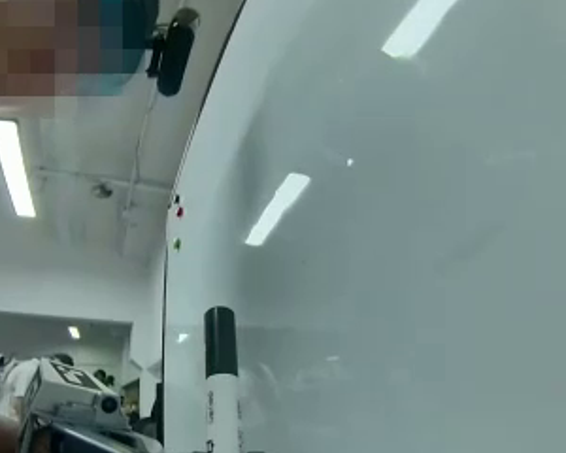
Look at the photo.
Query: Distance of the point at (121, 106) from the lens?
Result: 189cm
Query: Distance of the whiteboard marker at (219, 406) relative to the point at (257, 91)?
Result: 33cm
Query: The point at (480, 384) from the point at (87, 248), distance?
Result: 402cm
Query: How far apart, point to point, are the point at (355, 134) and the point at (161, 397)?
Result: 75cm
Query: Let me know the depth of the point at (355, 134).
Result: 18cm
